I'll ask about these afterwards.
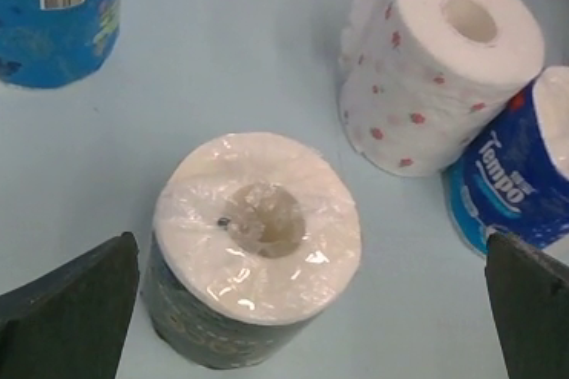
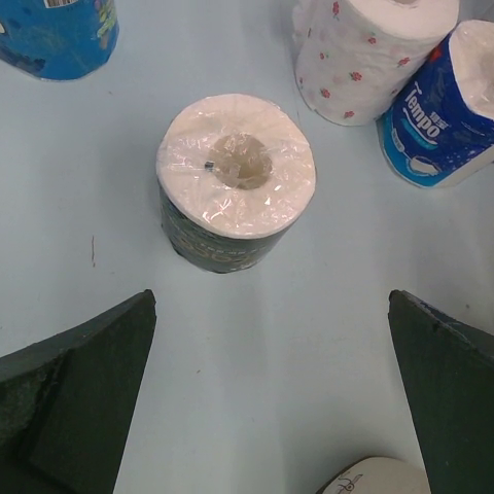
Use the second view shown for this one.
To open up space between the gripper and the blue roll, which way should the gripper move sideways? Right
